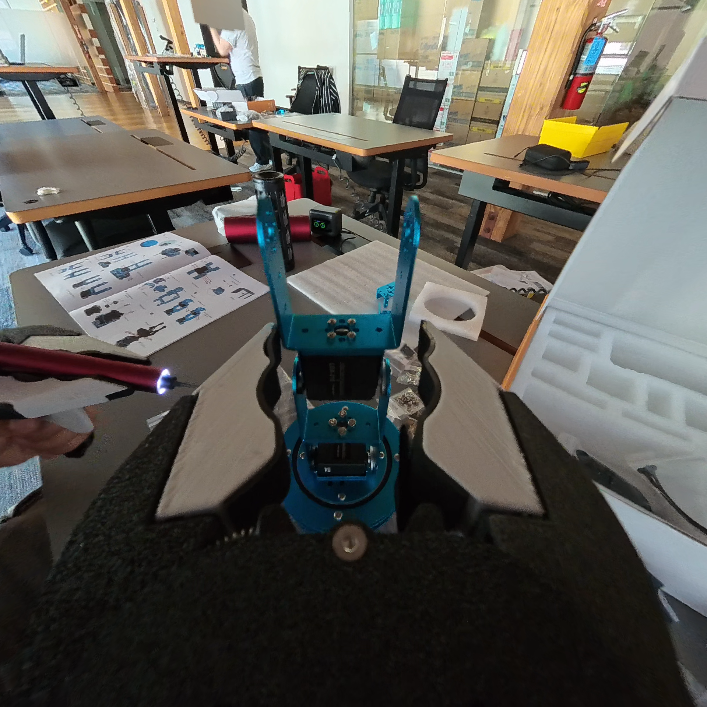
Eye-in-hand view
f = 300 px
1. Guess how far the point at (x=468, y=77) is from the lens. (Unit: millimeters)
3472 millimeters
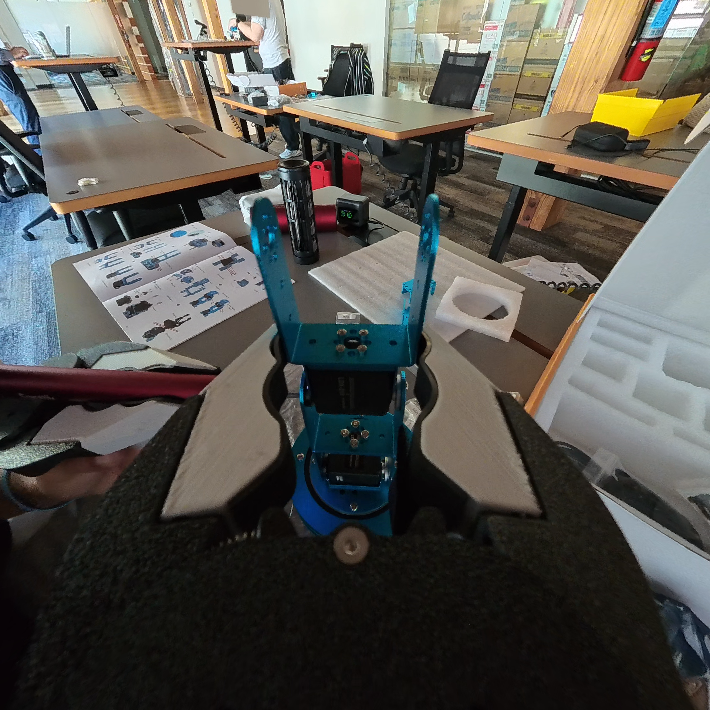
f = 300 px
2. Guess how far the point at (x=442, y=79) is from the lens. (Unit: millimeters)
2169 millimeters
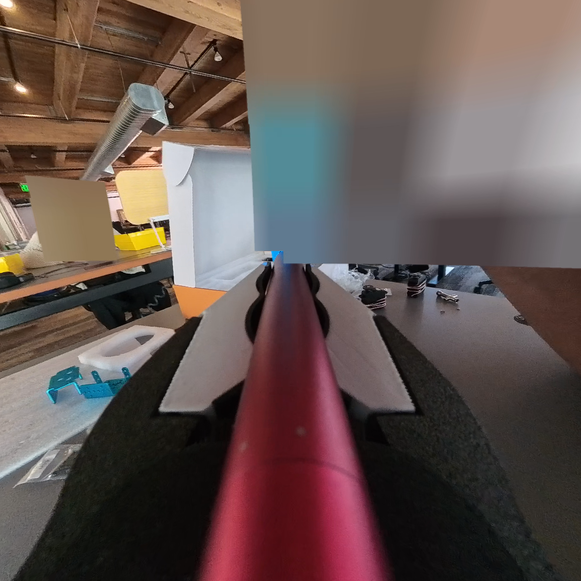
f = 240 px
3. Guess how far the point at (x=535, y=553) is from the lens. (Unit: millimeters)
42 millimeters
